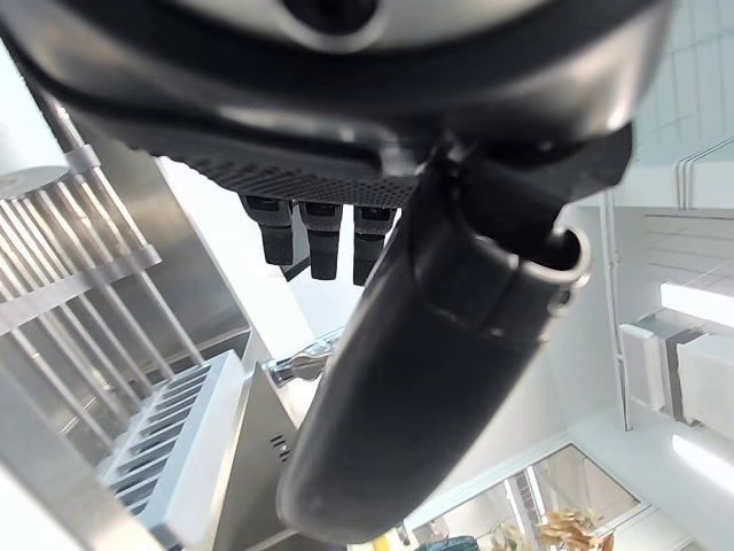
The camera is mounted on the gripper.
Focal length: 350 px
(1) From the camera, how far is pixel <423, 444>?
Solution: Pixel <423, 444> sits 7.9 centimetres from the camera.
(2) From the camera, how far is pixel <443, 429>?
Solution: Pixel <443, 429> sits 7.6 centimetres from the camera.
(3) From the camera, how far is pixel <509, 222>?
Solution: Pixel <509, 222> sits 6.3 centimetres from the camera.
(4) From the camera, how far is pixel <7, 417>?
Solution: Pixel <7, 417> sits 9.3 centimetres from the camera.
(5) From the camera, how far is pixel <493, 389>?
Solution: Pixel <493, 389> sits 7.2 centimetres from the camera.
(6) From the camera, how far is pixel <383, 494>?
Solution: Pixel <383, 494> sits 8.4 centimetres from the camera.
